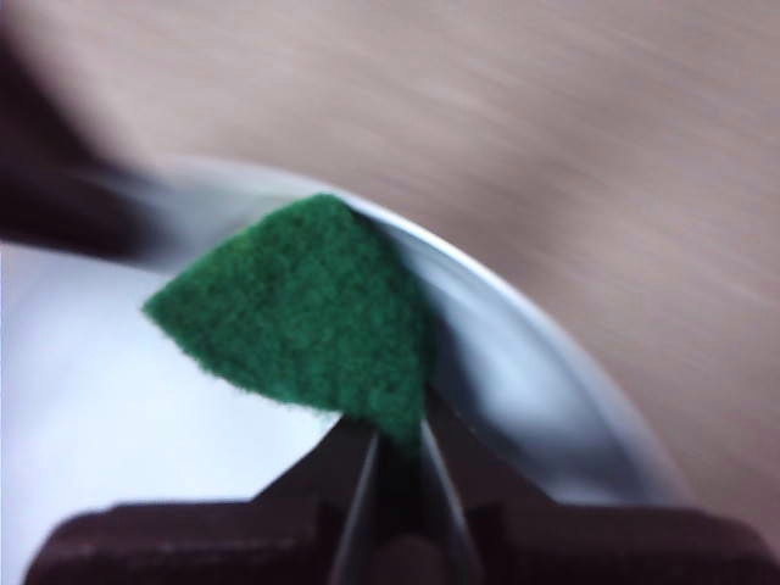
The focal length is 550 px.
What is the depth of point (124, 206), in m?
0.14
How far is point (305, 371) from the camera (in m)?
0.11
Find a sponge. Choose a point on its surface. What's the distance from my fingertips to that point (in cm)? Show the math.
Where the fingertips would meet: pixel (399, 397), depth ≈ 13.4 cm
Sponge: pixel (301, 310), depth ≈ 11.8 cm
Forward = object depth - fingertip depth = 11.8 - 13.4 = -1.6 cm
Right of the fingertips ≈ -2.1 cm
Down from the fingertips ≈ -2.2 cm
Distance = √(forward² + right² + down²) = √((-1.6)² + (-2.1)² + (-2.2)²) = 3.4 cm
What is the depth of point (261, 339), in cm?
11.6
